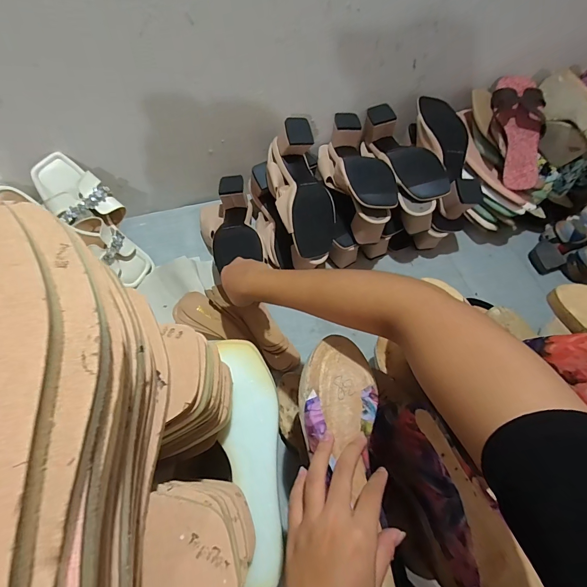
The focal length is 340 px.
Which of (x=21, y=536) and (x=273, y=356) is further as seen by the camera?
(x=273, y=356)

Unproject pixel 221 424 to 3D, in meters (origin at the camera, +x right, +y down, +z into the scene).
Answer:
(-0.069, 0.125, 0.321)

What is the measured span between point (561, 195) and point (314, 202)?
0.612m

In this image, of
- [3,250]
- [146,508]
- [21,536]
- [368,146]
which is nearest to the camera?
[21,536]

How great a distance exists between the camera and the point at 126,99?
52.8 cm

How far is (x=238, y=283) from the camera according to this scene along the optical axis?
1.449 ft

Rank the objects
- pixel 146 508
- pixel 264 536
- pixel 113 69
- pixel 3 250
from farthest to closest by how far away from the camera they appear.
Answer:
pixel 113 69 → pixel 264 536 → pixel 146 508 → pixel 3 250

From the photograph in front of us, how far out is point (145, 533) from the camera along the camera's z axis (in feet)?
0.631

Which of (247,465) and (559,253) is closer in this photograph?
(247,465)

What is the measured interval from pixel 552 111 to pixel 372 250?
17.17 inches

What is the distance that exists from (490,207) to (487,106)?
209 millimetres

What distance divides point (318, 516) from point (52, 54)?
2.117 ft

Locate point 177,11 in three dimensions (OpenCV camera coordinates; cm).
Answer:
(-15.5, -37.5, 45.1)

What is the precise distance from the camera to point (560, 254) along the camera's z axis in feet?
2.325

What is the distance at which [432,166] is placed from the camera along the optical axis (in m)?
0.619

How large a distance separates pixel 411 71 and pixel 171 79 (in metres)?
0.434

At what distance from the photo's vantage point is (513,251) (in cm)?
73.4

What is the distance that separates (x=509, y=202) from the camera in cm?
65.3

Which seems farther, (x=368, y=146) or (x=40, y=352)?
(x=368, y=146)

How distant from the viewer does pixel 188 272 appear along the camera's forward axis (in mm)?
589

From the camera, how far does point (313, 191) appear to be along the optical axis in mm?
586

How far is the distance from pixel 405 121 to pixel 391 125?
4.8 centimetres

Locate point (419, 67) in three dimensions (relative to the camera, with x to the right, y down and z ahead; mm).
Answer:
(234, -422, 631)
